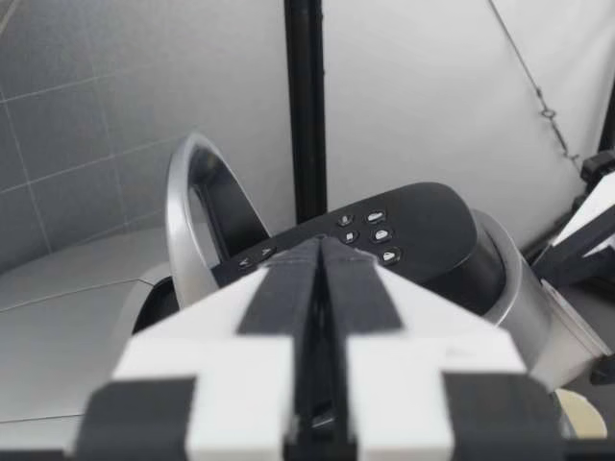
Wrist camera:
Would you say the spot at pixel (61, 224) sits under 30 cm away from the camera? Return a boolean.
False
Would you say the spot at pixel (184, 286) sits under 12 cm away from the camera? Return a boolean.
False
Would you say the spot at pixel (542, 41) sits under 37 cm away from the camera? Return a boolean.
False
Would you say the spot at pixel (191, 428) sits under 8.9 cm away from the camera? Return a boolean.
True
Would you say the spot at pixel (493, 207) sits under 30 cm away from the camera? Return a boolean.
False
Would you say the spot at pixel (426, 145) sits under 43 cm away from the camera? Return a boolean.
False
